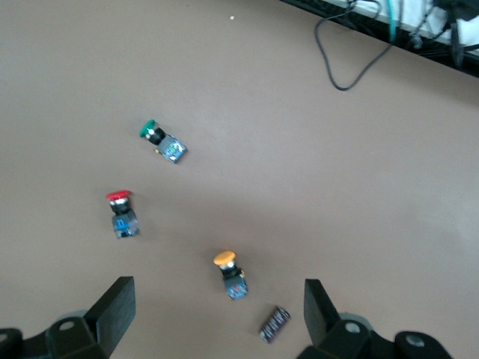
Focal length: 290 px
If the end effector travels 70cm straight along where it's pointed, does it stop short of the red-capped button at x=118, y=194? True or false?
false
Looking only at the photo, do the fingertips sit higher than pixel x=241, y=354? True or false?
true
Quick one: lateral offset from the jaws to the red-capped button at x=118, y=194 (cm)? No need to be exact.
left: 19cm
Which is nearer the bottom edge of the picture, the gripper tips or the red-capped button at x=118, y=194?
the gripper tips
